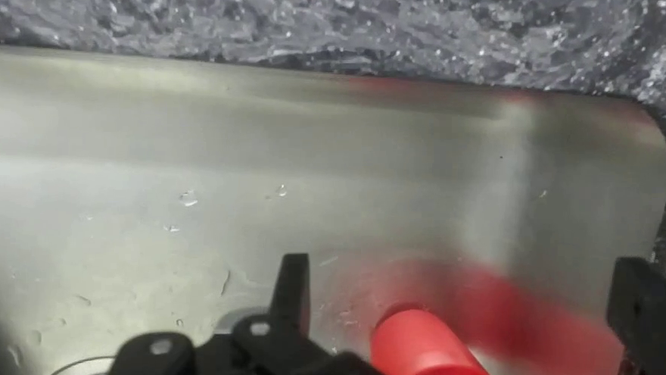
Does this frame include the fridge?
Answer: nope
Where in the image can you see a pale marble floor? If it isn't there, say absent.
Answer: absent
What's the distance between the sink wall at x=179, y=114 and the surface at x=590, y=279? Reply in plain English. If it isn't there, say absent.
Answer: The distance from the sink wall at x=179, y=114 to the surface at x=590, y=279 is 245mm.
